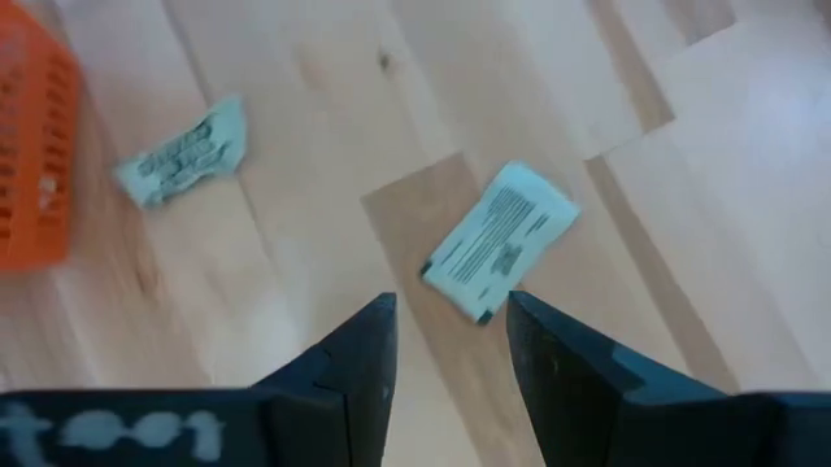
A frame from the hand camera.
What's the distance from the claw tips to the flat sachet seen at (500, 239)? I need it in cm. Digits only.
6.7

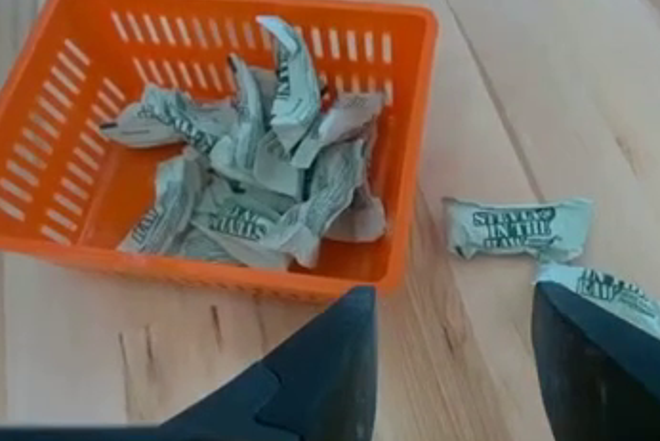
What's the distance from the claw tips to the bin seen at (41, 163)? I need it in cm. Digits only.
19.8

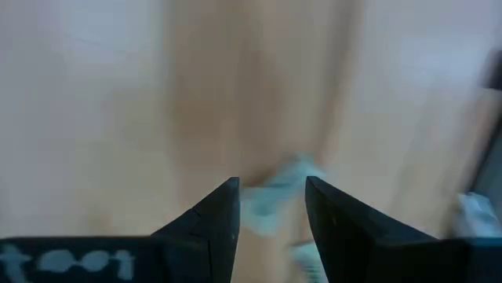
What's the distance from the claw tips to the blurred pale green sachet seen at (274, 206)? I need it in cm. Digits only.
7.3

